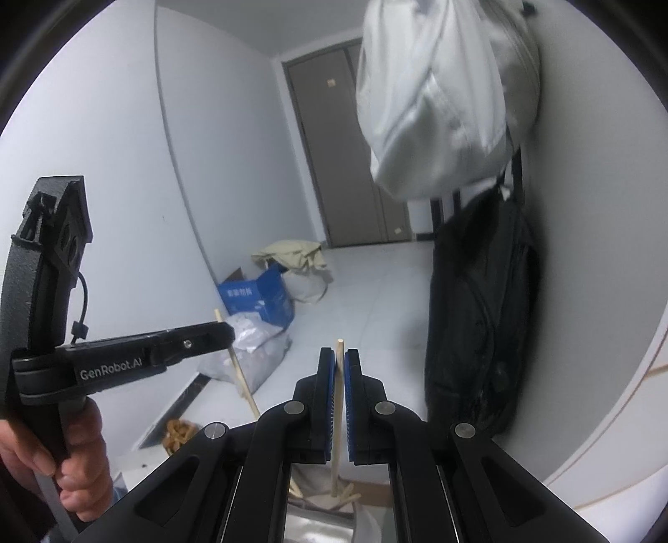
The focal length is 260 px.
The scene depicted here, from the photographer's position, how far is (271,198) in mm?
1767

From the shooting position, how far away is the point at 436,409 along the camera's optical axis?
357 mm

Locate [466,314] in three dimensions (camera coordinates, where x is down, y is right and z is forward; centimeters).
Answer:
(2.6, 13.8, 25.5)

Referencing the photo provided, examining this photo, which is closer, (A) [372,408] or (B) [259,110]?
(A) [372,408]

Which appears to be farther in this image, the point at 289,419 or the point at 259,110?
the point at 259,110

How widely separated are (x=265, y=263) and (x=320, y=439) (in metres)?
1.579

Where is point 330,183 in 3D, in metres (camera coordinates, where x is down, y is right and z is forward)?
(-0.973, -0.081, 2.208)

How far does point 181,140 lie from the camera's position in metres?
0.983

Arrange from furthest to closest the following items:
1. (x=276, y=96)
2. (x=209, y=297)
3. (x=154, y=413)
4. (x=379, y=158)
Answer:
1. (x=276, y=96)
2. (x=209, y=297)
3. (x=154, y=413)
4. (x=379, y=158)

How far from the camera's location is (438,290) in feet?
1.166

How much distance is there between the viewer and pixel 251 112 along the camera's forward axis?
148.6 cm

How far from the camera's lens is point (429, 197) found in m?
0.221

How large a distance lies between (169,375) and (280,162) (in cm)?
171.6

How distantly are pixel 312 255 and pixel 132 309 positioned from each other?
1.021 metres

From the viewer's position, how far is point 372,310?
142.2 cm

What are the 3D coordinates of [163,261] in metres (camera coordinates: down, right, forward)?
(-0.132, -0.794, 0.960)

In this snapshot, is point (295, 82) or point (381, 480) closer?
point (381, 480)

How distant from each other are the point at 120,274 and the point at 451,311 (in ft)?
3.672

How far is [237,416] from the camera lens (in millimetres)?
919

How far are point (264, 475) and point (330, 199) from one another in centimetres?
241.0

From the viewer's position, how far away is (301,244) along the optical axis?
1.503 meters

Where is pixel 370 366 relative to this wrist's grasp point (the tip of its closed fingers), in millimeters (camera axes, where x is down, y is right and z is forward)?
(281, 132, 924)

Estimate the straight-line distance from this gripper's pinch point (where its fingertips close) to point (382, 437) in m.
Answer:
0.063

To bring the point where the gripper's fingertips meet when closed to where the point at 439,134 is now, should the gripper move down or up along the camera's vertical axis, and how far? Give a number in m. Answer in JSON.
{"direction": "up", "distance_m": 0.143}

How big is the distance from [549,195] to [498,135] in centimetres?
11.6

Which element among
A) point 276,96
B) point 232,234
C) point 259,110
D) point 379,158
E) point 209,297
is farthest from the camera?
point 276,96

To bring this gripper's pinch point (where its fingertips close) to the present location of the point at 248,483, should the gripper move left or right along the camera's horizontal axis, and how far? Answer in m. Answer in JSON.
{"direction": "left", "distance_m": 0.022}
